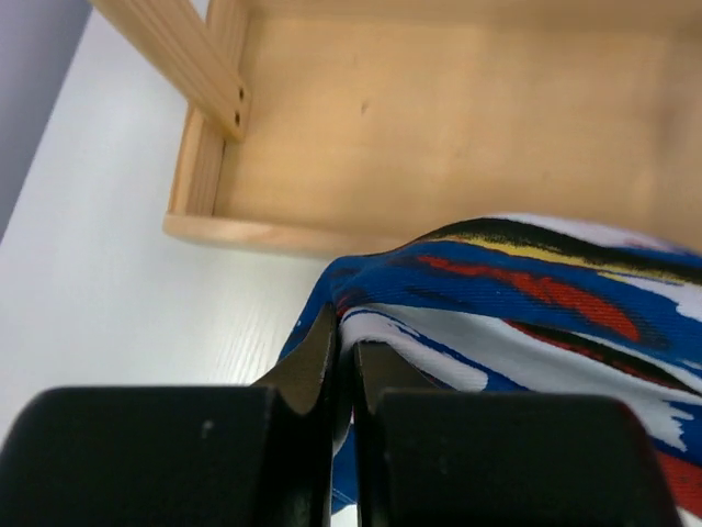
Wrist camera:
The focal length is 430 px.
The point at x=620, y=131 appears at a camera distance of 35 centimeters.
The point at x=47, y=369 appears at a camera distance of 38 centimeters.
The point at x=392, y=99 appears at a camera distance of 37 centimeters.
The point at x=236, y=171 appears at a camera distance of 38 centimeters.
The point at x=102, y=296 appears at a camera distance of 38 centimeters.
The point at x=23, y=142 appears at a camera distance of 43 centimeters.
